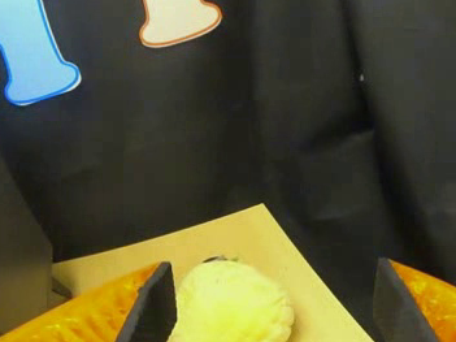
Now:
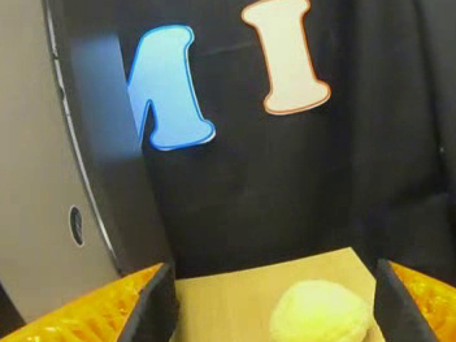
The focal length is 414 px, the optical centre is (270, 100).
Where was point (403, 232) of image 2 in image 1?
[322, 180]
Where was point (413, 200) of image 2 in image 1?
[332, 141]
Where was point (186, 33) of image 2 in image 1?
out of view
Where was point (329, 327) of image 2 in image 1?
[244, 328]
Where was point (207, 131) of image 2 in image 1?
[71, 77]
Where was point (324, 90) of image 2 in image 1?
[213, 13]
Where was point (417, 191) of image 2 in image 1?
[335, 130]
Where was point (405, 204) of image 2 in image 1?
[323, 147]
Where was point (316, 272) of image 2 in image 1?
[225, 241]
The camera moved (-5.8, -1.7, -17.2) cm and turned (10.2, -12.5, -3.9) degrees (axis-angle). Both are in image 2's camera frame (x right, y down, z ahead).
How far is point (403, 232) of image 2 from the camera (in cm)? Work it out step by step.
In image 1: (322, 180)
Lens distortion: too large to triangulate
Estimated depth ≈ 99.7 cm
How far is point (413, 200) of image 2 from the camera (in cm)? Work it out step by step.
In image 1: (332, 141)
Lens distortion: too large to triangulate
Estimated depth ≈ 98.4 cm
